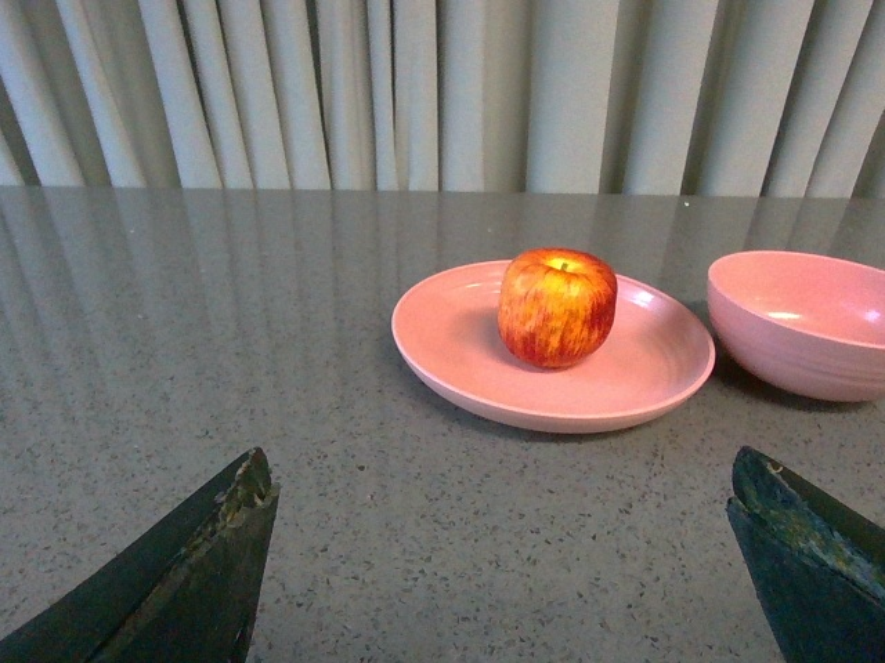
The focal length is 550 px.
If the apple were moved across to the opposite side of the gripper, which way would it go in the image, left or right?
left
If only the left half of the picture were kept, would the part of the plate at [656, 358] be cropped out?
yes
